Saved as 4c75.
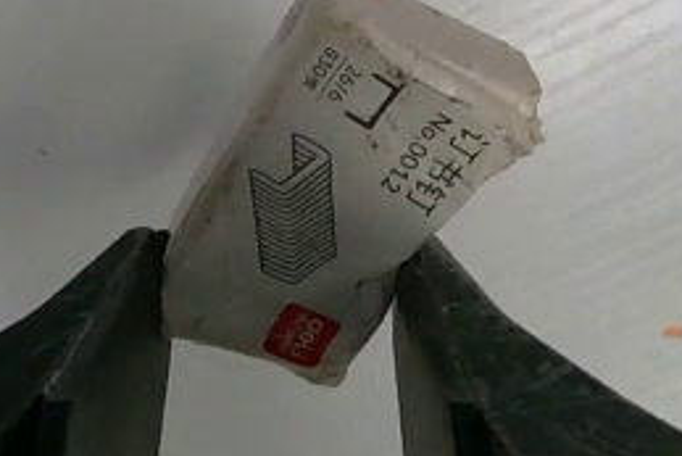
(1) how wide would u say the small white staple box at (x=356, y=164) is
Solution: Roughly 0.028 metres.
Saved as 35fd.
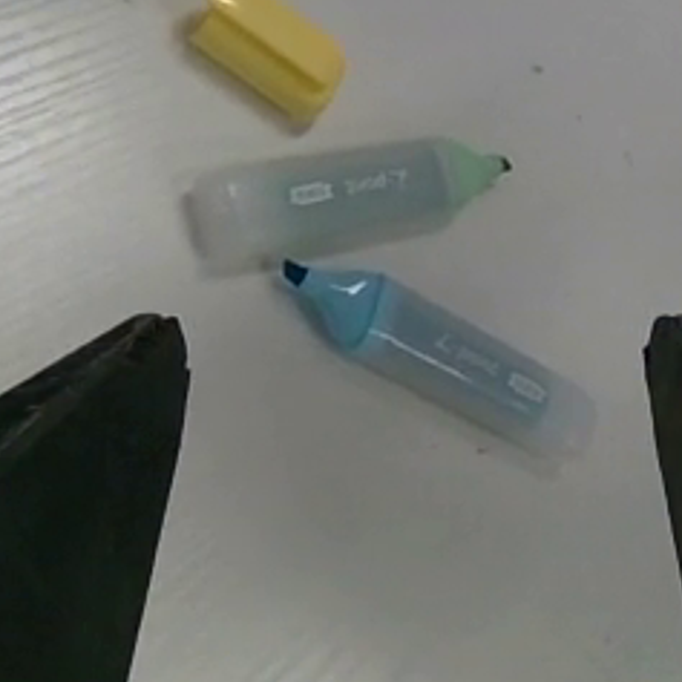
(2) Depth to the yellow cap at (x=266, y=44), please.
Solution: The yellow cap at (x=266, y=44) sits about 0.293 metres away.
